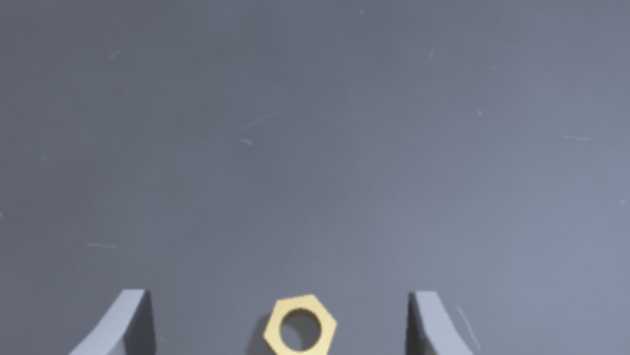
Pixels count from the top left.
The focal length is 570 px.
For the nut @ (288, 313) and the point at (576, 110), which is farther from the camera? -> the point at (576, 110)
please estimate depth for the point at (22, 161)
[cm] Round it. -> roughly 21 centimeters
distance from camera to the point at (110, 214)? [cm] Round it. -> roughly 20 centimeters
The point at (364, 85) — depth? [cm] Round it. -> roughly 23 centimeters
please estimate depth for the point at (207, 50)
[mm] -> roughly 235 millimeters
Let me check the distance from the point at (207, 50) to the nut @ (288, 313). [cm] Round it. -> roughly 11 centimeters
